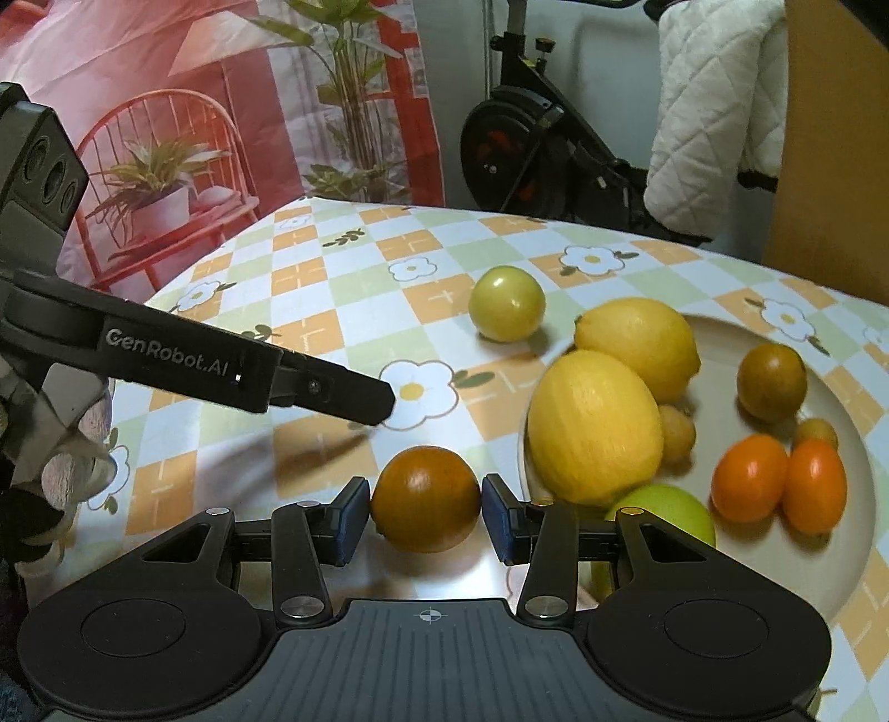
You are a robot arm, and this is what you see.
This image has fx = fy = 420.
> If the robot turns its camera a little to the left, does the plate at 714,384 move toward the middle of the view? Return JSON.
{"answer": "no"}
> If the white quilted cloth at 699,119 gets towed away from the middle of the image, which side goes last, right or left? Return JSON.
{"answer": "left"}
